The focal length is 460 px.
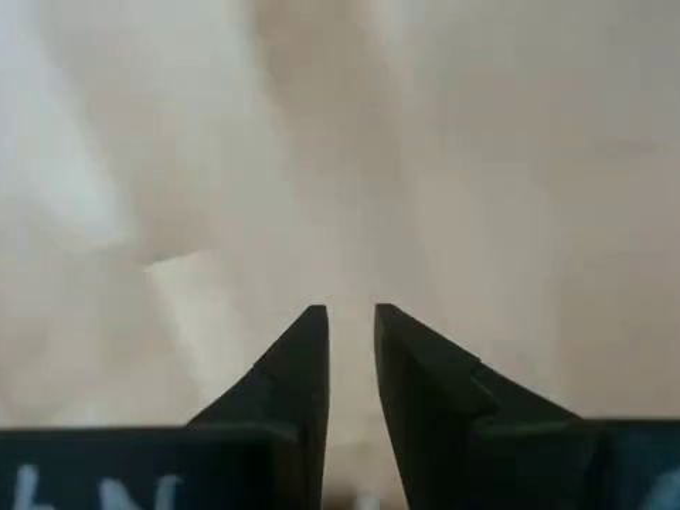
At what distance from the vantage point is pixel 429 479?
7.5 centimetres

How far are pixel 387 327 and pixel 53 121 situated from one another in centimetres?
20.1

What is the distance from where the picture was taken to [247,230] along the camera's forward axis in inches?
8.37

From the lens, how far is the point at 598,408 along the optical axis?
210 millimetres

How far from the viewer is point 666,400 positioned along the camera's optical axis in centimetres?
20.3

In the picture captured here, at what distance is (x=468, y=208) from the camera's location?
191mm

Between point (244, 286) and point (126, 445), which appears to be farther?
point (244, 286)

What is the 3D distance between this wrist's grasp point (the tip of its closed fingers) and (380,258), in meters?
0.099

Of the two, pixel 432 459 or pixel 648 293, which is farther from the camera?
pixel 648 293

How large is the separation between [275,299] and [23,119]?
0.151 meters

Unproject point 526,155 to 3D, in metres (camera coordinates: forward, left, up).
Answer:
(0.178, -0.070, 0.038)

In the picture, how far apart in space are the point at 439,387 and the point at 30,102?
0.764 feet

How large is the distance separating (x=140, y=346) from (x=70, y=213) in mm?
81

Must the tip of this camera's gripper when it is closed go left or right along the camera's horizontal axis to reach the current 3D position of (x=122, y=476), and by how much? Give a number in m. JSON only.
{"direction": "left", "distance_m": 0.020}

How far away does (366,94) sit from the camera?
18.2 cm

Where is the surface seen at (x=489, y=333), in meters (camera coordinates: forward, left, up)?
(0.207, -0.066, -0.035)

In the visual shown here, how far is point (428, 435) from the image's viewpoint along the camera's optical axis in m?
0.075

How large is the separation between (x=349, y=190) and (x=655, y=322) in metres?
0.135

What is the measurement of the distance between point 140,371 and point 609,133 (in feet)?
0.831

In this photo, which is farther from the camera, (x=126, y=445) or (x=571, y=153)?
(x=571, y=153)

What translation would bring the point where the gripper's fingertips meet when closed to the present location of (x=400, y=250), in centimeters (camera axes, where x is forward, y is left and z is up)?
(9.3, -2.2, 2.1)

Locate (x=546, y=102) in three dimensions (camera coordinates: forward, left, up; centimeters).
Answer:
(17.1, -7.4, 5.5)

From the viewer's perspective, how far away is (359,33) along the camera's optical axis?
174 mm

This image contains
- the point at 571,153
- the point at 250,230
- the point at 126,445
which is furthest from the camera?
the point at 250,230

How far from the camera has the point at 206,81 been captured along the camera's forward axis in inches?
7.51

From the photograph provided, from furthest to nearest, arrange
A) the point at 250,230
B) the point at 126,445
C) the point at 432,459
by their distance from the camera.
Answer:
the point at 250,230
the point at 432,459
the point at 126,445

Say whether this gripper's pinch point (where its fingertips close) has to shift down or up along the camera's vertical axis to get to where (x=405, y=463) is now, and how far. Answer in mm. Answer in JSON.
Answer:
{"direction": "down", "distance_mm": 21}
